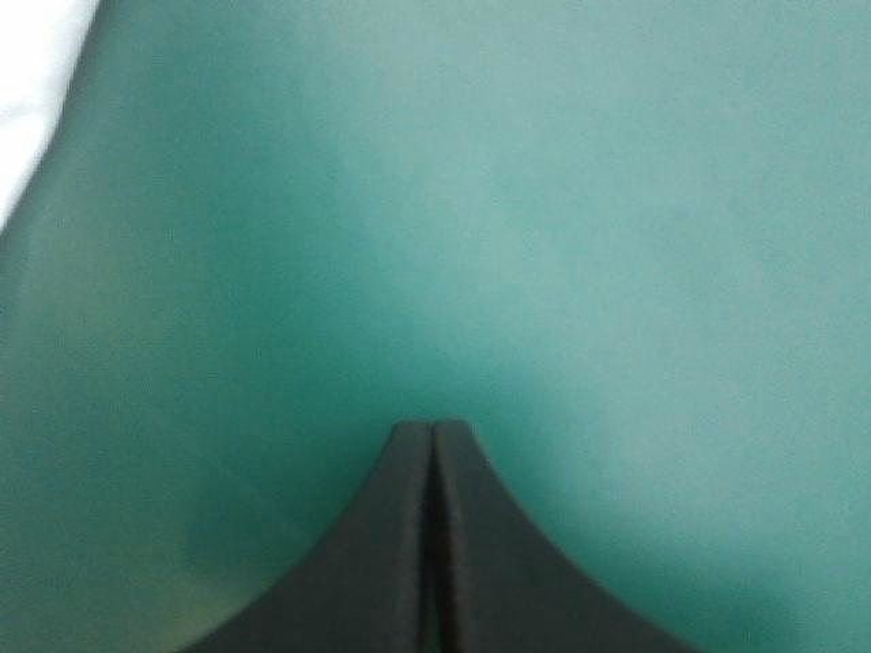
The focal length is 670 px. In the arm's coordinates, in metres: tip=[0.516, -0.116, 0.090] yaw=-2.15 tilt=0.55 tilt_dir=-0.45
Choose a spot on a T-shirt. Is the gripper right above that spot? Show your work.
T-shirt: pixel (33, 82)
Going straight down, the gripper lands at: (440, 467)
Error right in the picture ≈ -0.084 m
Error up in the picture ≈ 0.081 m
Picture right, in the arm's axes = (cos(yaw), sin(yaw)) = (cos(-2.15), sin(-2.15)) = (-0.547, -0.837)
Picture up, in the arm's axes = (-sin(yaw), cos(yaw)) = (0.837, -0.547)
Move = error right * picture right + error up * picture up = -0.084 * (-0.547, -0.837) + 0.081 * (0.837, -0.547) = (0.114, 0.026) m
Goal = tip + move = (0.516, -0.116) + (0.114, 0.026) = (0.630, -0.090) m
Length of the move = sqrt(0.114^2 + 0.026^2) = 0.117 m
Lined up (within 0.02 m)? 0.117 >= 0.02, so no
